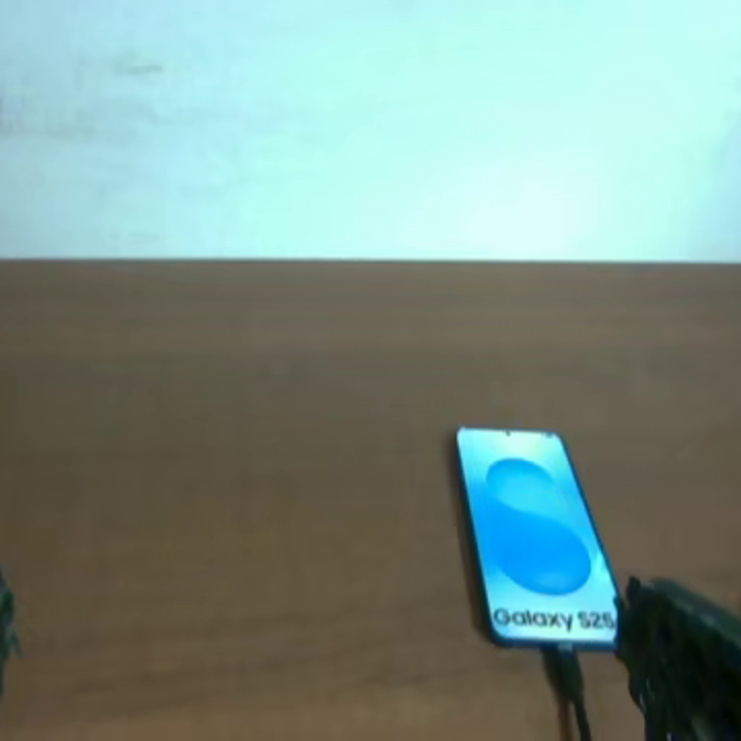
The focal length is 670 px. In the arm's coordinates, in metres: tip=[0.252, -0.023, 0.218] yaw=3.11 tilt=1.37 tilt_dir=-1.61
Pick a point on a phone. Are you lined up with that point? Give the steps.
Phone: pixel (542, 565)
Where the gripper would land, going straight down: below the picture
Gap right in the picture: about 0.136 m
Gap up in the picture: about 0.176 m
Picture right, in the arm's axes = (cos(yaw), sin(yaw)) = (cos(3.11), sin(3.11)) = (-1.000, 0.032)
Picture up, in the arm's axes = (-sin(yaw), cos(yaw)) = (-0.032, -1.000)
Move = gap right * picture right + gap up * picture up = 0.136 * (-1.000, 0.032) + 0.176 * (-0.032, -1.000) = (-0.142, -0.172) m
New position = tip + move = (0.252, -0.023) + (-0.142, -0.172) = (0.110, -0.195) m
Distance to move = sqrt((-0.142)^2 + (-0.172)^2) = 0.223 m
Lined up (within 0.02 m)? 0.223 >= 0.02, so no
